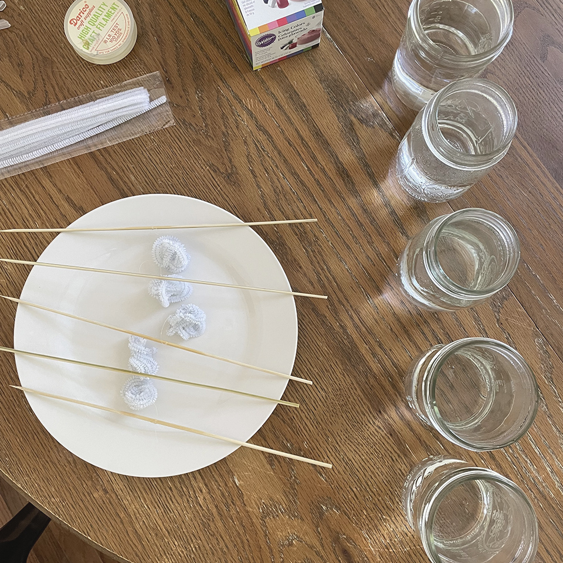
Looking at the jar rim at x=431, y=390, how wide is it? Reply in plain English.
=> Somewhere near 8.9 centimetres.
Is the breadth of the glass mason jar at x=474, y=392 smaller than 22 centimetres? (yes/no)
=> Yes.
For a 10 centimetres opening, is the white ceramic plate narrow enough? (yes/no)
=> No.
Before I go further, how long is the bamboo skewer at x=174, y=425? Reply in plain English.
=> That's around 28.0 centimetres.
